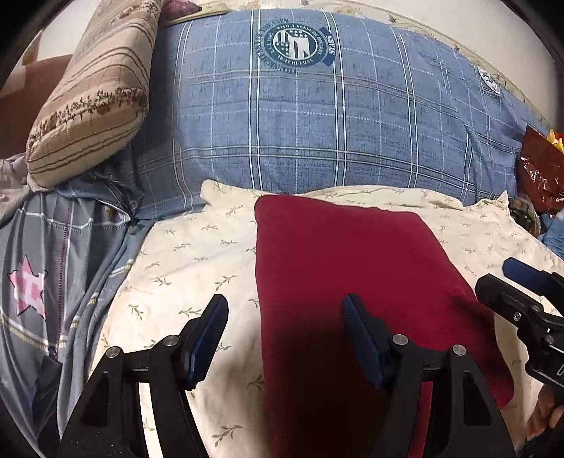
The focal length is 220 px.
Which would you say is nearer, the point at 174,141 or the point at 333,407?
the point at 333,407

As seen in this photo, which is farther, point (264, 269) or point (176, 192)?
point (176, 192)

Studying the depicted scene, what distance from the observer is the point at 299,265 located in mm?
158

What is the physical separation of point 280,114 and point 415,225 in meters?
0.279

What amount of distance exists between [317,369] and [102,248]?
1.205 feet

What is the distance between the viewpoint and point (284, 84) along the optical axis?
30.7 cm

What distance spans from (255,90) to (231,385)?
1.336 ft

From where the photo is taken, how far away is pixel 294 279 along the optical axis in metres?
0.150

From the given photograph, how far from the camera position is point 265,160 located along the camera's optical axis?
343 millimetres

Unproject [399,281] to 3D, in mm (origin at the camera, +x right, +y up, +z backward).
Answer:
(84, -30, -140)

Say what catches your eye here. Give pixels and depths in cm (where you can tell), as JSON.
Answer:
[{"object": "red foil bag", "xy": [543, 172]}, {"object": "dark red garment", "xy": [353, 282], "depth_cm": 14.4}, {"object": "beige striped pillow", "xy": [91, 101]}, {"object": "pink star", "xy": [31, 289]}, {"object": "cream leaf-print cloth", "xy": [183, 267], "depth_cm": 22.5}, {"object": "blue plaid pillow", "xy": [317, 116], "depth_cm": 32.8}]

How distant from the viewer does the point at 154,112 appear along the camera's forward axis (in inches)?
12.05

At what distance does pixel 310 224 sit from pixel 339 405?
14.8 cm

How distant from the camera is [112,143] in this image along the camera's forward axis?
0.226m

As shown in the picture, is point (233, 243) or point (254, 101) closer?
point (233, 243)

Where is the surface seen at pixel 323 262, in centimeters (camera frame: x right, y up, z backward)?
(2.8, -1.7, -15.9)

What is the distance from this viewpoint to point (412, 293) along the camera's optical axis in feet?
0.433

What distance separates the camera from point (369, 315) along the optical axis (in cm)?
8.9
